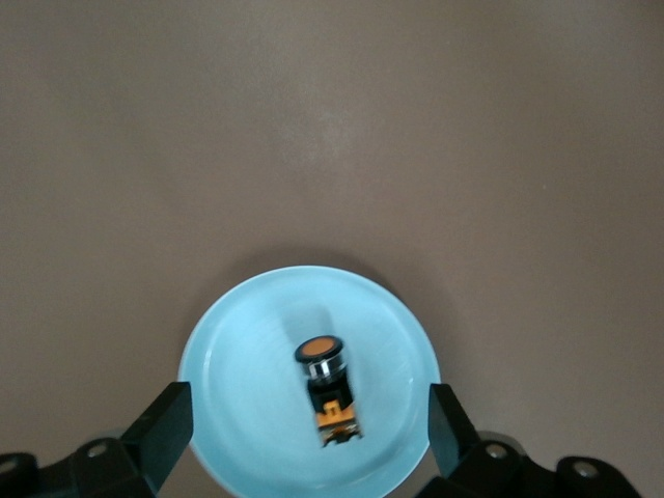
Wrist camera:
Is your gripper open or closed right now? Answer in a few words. It is open.
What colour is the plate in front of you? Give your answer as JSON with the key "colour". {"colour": "light blue"}
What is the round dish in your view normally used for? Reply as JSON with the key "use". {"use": "holding or serving food"}
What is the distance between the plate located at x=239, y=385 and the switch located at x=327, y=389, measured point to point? 7.6 centimetres
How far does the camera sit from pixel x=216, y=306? 27.9 centimetres
